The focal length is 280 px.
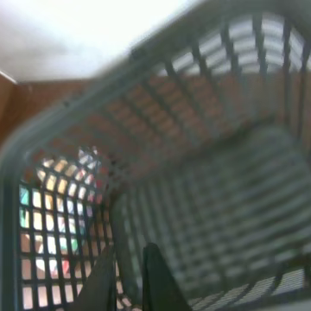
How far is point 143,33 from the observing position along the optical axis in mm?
563

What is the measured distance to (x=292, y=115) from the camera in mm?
402

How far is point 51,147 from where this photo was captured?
41.4 cm

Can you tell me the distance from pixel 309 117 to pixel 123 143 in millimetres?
272

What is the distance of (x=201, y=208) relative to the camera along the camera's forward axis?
49.5cm

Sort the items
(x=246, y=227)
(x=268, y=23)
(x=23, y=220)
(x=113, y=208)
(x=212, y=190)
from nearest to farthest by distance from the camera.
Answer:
(x=268, y=23)
(x=23, y=220)
(x=246, y=227)
(x=212, y=190)
(x=113, y=208)

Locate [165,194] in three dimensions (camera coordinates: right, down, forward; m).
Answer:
(0.018, 0.074, 0.535)

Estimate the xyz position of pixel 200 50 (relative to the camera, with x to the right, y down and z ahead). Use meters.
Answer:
(0.051, -0.122, 0.328)

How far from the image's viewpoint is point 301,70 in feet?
1.010

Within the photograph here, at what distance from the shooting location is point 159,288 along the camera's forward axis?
0.213 feet

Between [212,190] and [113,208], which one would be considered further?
[113,208]

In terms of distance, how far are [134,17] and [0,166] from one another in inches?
14.15

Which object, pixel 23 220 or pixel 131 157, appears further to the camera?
pixel 131 157

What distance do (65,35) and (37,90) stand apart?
1.135 ft

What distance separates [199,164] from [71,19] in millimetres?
406

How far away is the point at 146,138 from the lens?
47.6cm

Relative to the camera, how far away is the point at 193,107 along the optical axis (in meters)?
0.440
